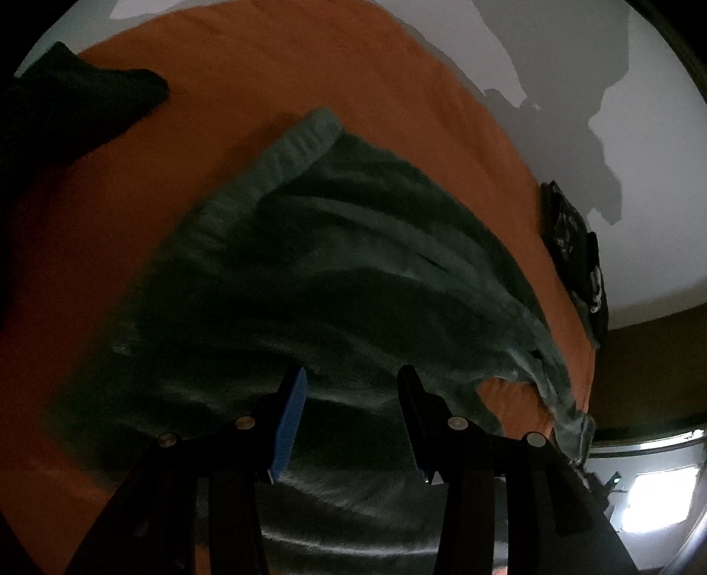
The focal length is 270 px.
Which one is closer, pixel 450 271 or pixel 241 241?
pixel 241 241

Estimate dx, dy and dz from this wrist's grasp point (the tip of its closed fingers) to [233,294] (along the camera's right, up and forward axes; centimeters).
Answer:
(-7.8, 4.0, 4.1)

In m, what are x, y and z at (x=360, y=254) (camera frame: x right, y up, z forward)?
(0.008, 0.038, 0.222)

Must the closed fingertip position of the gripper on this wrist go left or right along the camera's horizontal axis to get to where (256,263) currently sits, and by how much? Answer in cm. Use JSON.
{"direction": "left", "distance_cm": 6.5}

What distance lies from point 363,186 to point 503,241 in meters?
0.36

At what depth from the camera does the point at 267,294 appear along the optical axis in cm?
18.3

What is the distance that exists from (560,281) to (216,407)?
0.86 meters

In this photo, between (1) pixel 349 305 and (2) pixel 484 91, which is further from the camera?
(2) pixel 484 91

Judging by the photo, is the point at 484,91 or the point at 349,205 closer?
the point at 349,205

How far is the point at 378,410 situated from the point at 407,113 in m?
0.45

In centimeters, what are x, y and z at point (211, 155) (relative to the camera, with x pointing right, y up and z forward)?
(-13.9, 14.6, 21.9)

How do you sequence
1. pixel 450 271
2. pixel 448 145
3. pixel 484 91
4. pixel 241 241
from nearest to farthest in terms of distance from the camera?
pixel 241 241 → pixel 450 271 → pixel 448 145 → pixel 484 91

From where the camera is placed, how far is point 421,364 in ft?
0.81

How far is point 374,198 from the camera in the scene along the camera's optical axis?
0.24m

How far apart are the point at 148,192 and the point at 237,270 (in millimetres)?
131

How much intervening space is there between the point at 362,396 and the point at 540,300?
534 millimetres

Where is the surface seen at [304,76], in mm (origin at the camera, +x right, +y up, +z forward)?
(-67, 324, 289)

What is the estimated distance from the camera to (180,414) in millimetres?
132

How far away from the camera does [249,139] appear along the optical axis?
0.24 metres

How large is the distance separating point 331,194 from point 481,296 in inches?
8.27

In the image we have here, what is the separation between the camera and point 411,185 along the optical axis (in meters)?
0.26

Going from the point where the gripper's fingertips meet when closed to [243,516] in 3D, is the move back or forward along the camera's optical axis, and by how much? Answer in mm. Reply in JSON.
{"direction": "back", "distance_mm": 84}

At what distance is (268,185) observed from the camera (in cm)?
18.6

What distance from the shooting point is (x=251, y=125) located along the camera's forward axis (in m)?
0.24

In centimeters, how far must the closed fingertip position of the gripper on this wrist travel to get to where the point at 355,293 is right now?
9.7

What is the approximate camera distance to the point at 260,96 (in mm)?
255

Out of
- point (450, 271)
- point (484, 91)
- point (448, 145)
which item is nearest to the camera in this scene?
point (450, 271)
